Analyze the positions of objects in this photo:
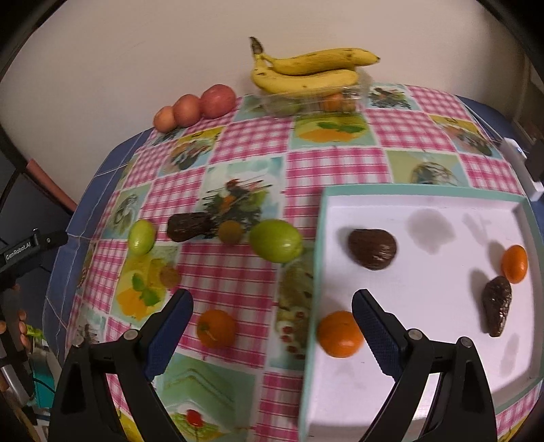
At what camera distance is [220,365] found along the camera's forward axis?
0.16 m

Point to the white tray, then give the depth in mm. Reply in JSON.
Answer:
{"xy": [320, 272], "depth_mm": 159}

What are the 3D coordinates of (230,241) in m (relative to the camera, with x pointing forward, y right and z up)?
(0.213, -0.042, -0.008)

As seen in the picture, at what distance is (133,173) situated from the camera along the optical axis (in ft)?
1.25

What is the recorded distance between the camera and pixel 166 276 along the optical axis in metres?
0.21

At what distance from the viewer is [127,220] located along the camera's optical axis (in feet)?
1.01

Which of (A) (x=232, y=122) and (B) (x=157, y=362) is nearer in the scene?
(B) (x=157, y=362)

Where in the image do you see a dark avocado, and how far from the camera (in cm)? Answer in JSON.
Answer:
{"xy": [187, 226], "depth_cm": 22.4}

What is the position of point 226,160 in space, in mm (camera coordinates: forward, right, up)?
(290, -65, 108)

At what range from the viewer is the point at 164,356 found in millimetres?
69

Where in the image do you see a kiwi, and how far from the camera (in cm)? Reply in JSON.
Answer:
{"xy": [231, 232], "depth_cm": 21.1}

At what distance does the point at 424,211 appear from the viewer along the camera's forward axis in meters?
0.18

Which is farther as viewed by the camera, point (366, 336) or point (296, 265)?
point (296, 265)

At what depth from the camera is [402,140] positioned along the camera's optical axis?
0.22m

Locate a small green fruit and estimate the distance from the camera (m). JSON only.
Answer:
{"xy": [142, 237], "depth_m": 0.236}

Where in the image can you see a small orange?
(514, 264)

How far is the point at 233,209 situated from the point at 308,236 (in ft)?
0.32

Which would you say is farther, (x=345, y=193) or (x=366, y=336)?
(x=345, y=193)

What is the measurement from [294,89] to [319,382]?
1.154ft

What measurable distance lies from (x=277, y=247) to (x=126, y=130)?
706 millimetres

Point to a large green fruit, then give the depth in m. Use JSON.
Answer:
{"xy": [276, 240], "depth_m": 0.175}

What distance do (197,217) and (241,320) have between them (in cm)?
12.7

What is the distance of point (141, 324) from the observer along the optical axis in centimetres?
20.5
